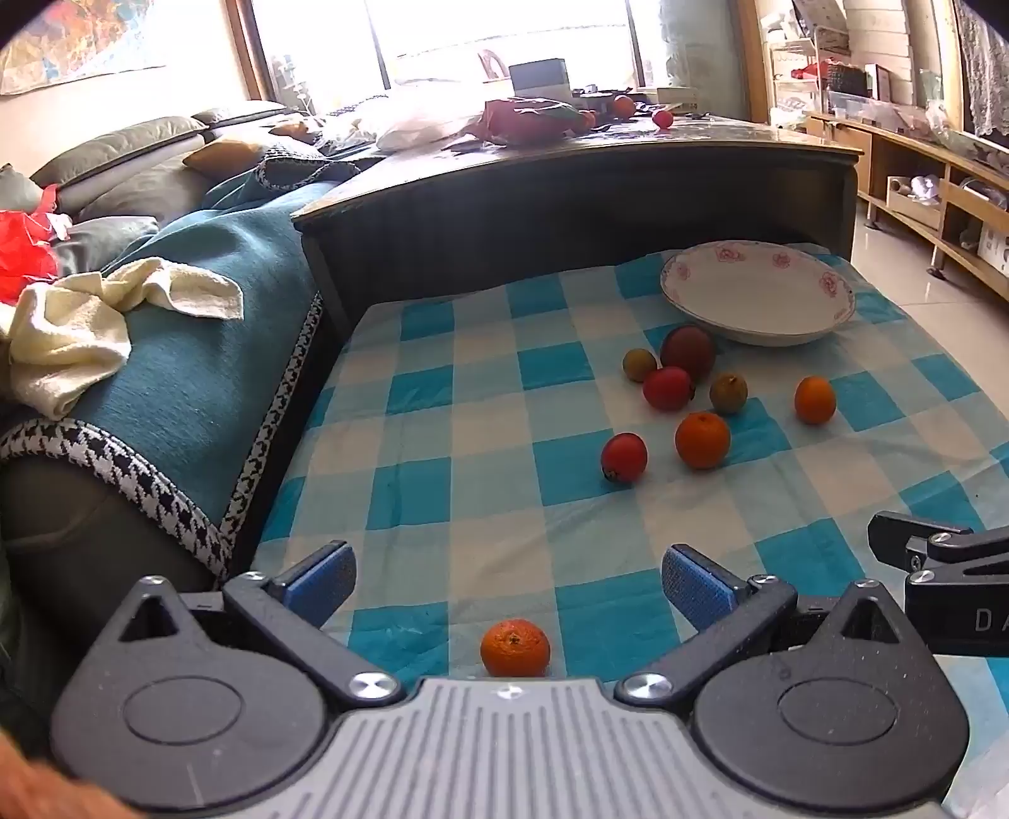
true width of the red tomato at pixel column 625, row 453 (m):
0.03
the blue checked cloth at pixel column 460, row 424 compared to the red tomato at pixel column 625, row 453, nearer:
red tomato
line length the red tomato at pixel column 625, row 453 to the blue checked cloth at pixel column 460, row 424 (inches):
5
